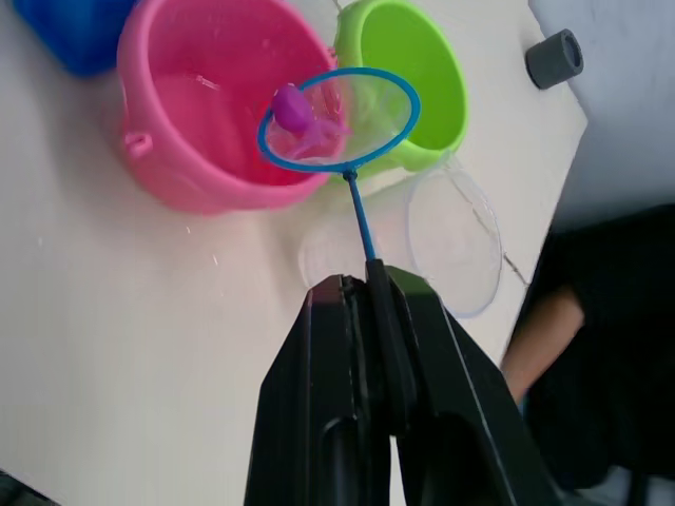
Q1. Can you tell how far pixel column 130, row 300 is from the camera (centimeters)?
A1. 22.2 cm

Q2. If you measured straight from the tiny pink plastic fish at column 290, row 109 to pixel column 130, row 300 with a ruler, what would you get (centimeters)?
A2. 13.4 cm

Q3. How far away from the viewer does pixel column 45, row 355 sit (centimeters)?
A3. 19.6 cm

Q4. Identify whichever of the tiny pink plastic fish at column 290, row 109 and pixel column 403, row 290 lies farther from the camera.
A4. the tiny pink plastic fish at column 290, row 109

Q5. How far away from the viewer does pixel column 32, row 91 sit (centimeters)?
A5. 20.9 cm

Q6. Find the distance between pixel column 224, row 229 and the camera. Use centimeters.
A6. 26.0 cm

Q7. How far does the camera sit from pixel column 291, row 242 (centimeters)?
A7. 28.8 cm

